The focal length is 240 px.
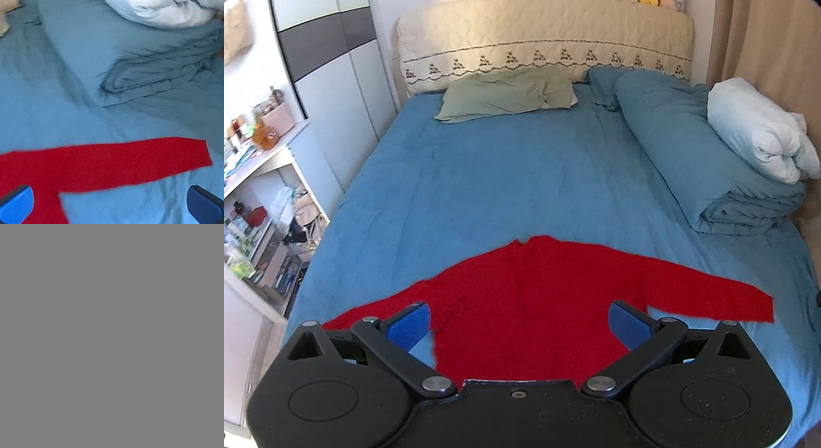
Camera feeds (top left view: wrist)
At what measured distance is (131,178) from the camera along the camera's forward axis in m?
0.588

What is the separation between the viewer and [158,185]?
569 millimetres

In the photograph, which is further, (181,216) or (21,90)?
(21,90)

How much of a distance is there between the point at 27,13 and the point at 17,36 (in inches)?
8.21

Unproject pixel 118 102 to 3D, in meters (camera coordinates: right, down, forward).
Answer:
(0.021, -0.028, 0.740)

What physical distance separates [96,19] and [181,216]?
669mm

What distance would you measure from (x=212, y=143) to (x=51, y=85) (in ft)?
1.932

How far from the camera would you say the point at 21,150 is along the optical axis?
682 mm

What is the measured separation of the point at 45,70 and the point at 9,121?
0.275 meters

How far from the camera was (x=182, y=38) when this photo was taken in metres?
0.695

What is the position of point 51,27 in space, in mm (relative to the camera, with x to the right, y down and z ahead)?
(-255, -368, 966)

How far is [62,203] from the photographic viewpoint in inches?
21.80

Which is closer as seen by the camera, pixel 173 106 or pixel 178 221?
pixel 178 221

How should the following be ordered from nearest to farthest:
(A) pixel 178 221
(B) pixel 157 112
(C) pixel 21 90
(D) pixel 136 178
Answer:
(A) pixel 178 221
(D) pixel 136 178
(B) pixel 157 112
(C) pixel 21 90

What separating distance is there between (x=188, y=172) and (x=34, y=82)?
64.5 cm

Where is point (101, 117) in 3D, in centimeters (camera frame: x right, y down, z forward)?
(-3.1, 1.5, 73.0)

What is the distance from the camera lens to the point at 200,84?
806mm

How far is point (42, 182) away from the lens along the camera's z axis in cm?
59.8

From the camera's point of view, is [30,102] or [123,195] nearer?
[123,195]

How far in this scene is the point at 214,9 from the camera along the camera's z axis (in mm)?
691

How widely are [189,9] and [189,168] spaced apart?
46.8cm

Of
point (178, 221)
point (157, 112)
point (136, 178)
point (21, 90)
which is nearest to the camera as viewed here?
point (178, 221)

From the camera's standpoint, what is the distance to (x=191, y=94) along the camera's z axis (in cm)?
77.9
